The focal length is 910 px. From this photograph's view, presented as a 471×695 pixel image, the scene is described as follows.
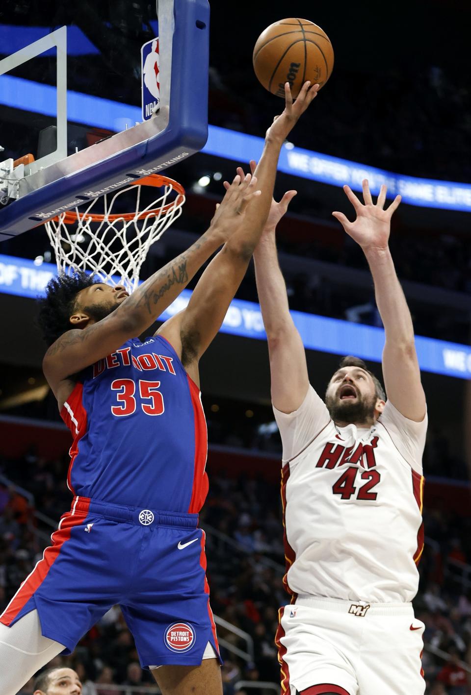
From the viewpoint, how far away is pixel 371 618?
3.46 metres

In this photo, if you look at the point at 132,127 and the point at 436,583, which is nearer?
the point at 132,127

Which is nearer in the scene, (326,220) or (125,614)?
(125,614)

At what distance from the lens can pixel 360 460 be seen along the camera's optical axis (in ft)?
12.2

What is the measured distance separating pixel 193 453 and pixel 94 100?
1523mm

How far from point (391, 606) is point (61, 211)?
2.05m

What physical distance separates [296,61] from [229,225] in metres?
0.93

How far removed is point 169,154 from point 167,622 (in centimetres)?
165

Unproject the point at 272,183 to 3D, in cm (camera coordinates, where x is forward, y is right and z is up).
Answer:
(370, 15, 67)

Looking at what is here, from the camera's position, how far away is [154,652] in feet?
10.2

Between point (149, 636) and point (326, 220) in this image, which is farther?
point (326, 220)

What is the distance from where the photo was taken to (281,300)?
3945mm

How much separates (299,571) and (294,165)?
1367 centimetres

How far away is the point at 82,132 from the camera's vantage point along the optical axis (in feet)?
12.2

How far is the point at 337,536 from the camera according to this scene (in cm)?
354

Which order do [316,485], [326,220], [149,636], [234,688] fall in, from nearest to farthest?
[149,636]
[316,485]
[234,688]
[326,220]

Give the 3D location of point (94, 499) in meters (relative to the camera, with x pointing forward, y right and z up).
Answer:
(3.21, -0.50, -0.54)

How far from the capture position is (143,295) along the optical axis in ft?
10.7

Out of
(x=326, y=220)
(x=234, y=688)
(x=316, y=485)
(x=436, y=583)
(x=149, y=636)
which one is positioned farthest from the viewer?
(x=326, y=220)

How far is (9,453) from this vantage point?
14734mm

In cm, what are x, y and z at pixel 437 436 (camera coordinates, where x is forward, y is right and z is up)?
(1841, 410, -182)

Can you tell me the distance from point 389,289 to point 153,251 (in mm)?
10748

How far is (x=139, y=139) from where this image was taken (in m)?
3.37
